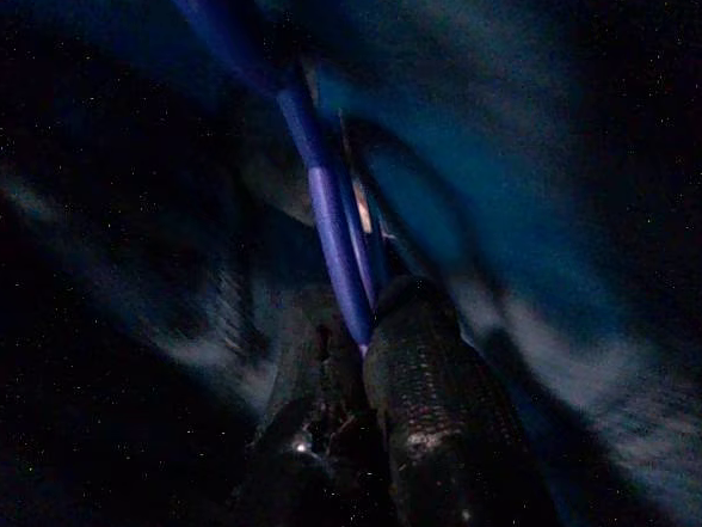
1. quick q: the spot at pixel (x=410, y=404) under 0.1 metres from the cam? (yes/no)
Yes
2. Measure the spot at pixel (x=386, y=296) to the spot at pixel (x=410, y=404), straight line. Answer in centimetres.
2.6
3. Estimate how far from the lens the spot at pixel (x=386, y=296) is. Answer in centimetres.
8.5
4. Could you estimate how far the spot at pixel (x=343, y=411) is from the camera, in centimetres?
6.5
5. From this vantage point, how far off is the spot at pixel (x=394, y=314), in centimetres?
7.8
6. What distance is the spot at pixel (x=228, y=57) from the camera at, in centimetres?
5.9
